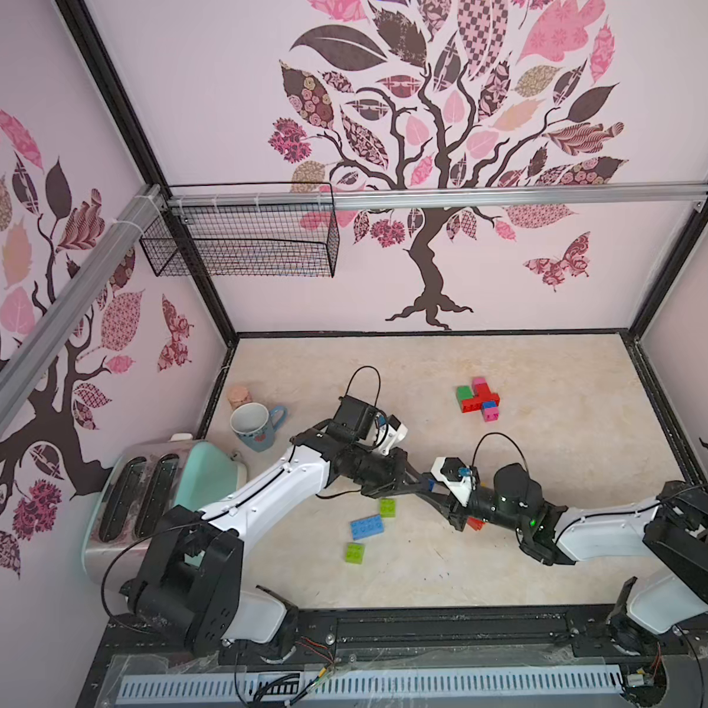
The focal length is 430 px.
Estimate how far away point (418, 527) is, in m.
0.884
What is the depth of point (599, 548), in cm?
58.0
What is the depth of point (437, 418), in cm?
105.2
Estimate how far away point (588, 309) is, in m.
1.234
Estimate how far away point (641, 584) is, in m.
0.640
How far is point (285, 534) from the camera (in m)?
0.870
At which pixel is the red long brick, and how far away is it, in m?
(468, 405), 1.061 m
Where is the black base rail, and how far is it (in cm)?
(432, 641), 76.2 cm
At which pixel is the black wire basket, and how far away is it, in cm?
(228, 223), 94.0 cm
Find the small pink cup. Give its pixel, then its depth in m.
(238, 396), 0.956 m
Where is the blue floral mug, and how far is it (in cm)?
(253, 424), 97.9 cm
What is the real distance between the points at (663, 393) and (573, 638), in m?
0.704
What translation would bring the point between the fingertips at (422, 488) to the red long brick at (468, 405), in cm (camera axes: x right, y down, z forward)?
11.8, -13.6, 26.0
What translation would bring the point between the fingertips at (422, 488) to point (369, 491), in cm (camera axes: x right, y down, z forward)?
-9.4, -0.7, -4.5
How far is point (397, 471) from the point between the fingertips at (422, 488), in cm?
10.7
